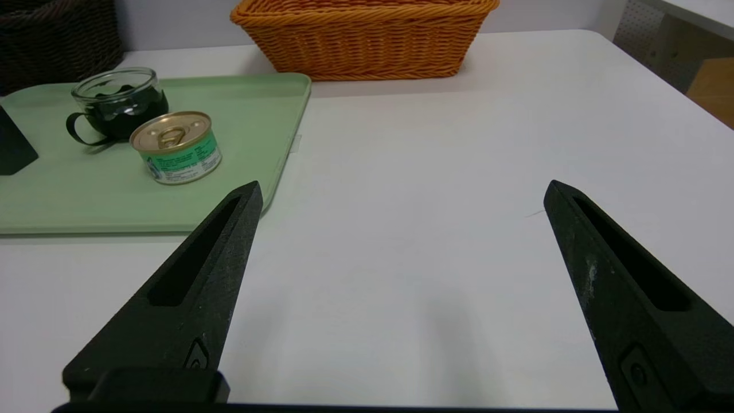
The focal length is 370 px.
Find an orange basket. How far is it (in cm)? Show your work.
Position in the image: (361, 40)
Edge pixels: (253, 40), (473, 40)
Size in pixels = 473 - 253 = 220 px
True size ≈ 24.5 cm
Distance from the camera = focal length * true size / size in pixels = 370 * 24.5 / 220 = 41.2 cm
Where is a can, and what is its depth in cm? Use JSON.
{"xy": [176, 147], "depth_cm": 29.1}
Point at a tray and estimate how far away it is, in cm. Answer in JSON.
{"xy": [253, 115], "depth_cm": 39.9}
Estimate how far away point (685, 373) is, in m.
0.061
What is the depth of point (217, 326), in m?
0.084
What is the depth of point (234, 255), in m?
0.095
